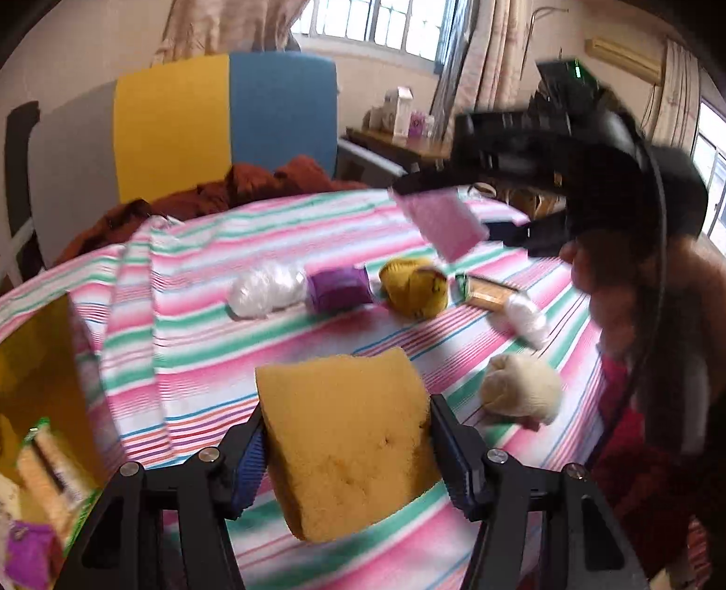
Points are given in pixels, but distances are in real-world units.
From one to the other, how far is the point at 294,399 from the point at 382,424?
33 millimetres

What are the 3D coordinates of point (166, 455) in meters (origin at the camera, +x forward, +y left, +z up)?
(0.136, 0.130, -0.104)

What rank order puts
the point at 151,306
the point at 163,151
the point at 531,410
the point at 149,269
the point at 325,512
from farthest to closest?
the point at 163,151 → the point at 149,269 → the point at 151,306 → the point at 531,410 → the point at 325,512

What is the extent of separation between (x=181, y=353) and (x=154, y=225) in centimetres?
26.6

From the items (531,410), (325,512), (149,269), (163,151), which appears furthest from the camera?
(163,151)

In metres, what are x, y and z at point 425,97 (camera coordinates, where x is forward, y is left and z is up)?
(1.287, -0.350, 1.091)

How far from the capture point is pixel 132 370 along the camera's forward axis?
0.176 m

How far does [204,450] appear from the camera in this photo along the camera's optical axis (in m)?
0.067

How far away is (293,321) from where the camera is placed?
0.256 metres

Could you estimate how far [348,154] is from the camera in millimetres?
896

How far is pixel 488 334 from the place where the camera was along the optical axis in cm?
28.5

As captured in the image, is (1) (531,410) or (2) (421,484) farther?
(1) (531,410)

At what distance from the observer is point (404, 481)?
86 mm

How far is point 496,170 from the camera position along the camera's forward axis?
112 mm

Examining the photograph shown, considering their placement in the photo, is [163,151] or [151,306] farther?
[163,151]

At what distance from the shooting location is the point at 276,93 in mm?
736

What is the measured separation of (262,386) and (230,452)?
0.098 ft

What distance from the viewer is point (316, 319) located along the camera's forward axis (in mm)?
264

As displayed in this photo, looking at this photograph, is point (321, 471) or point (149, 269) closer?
point (321, 471)

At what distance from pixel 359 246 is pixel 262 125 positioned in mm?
691

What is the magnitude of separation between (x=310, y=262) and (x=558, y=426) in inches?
12.52

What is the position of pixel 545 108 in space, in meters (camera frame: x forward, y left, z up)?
(0.082, -0.075, 0.078)
